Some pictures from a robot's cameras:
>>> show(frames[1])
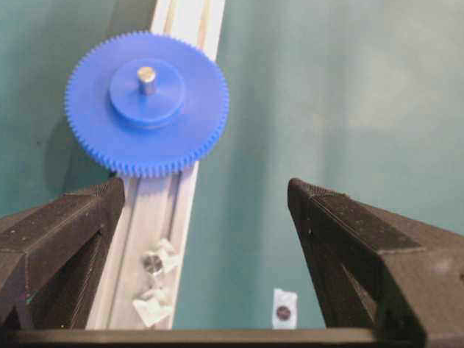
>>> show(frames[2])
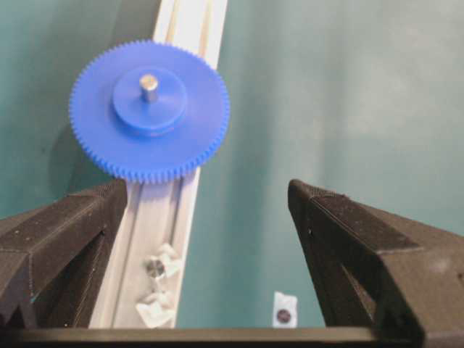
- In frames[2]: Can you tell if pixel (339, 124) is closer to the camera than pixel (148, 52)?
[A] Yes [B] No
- B
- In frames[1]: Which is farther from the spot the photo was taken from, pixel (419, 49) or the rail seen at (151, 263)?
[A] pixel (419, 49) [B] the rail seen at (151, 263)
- A
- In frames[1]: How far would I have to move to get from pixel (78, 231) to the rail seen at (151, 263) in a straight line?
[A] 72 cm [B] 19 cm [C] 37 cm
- B
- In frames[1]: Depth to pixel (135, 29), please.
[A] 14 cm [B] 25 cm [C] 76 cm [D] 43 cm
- D
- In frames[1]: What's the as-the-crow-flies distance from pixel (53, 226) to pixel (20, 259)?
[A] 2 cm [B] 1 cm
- A
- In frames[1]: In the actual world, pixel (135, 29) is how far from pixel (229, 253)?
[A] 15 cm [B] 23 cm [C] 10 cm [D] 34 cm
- B
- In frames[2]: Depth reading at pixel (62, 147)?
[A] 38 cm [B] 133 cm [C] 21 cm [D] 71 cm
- A
